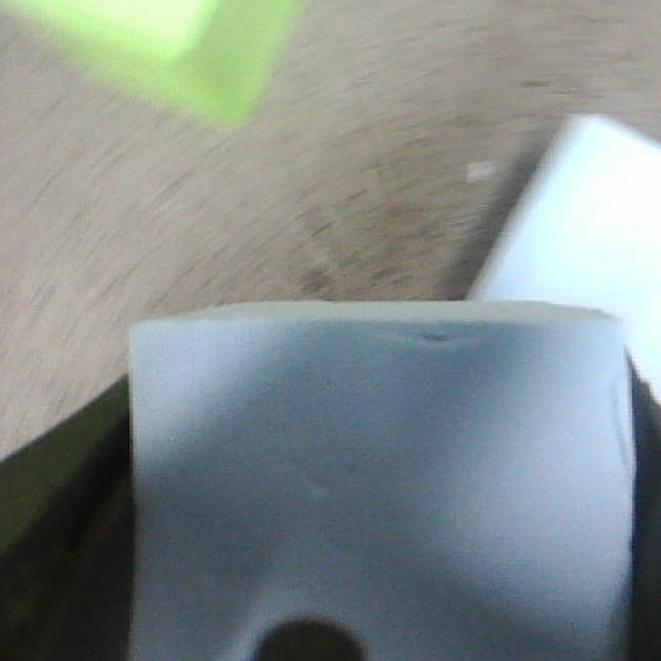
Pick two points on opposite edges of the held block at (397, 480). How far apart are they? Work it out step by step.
Physical size ≈ 5.7 cm
Opposite edges: (133, 480), (634, 480)
Size in the image = 634 − 133 = 501 px
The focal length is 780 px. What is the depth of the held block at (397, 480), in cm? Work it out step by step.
Distance from the camera = focal length × physical size ÷ size in the image = 780 × 5.7 ÷ 501 = 8.9 cm
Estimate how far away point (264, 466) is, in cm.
8.7
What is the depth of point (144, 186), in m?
0.279
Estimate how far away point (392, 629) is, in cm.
8.6
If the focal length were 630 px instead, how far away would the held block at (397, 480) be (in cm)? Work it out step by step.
Distance from the camera = focal length × physical size ÷ size in the image = 630 × 5.7 ÷ 501 = 7.2 cm
